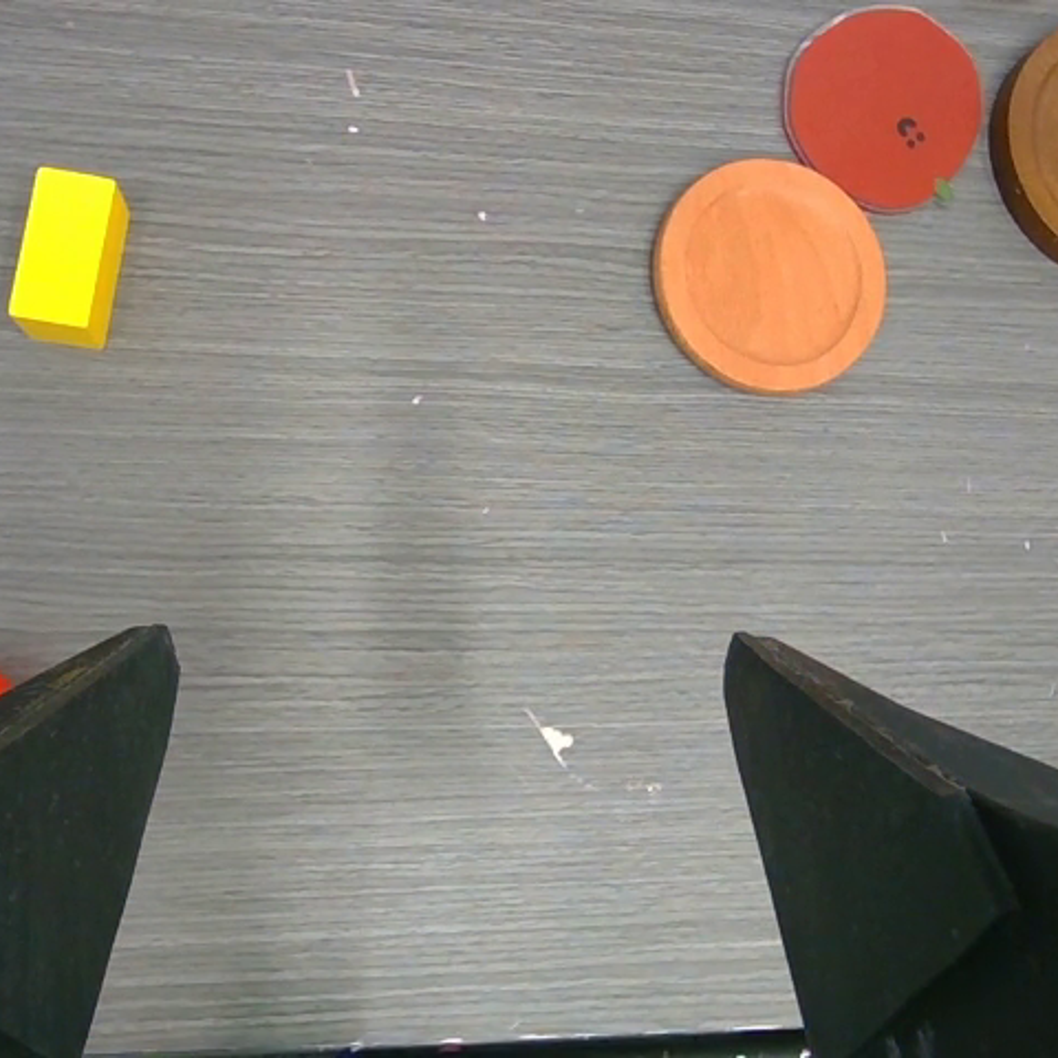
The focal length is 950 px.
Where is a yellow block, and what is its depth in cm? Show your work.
Location: (69, 258)
Edge pixels: (54, 343), (86, 172)
Span in the image = √((86 − 54)² + (343 − 172)²) = 174 px
Physical span ≈ 5.5 cm
Depth = focal length × physical span ÷ span in the image = 950 × 5.5 ÷ 174 = 30.0 cm
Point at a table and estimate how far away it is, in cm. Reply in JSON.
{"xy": [413, 441], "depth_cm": 33.4}
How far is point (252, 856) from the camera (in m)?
0.313
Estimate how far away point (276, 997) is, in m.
0.309
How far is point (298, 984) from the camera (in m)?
0.311
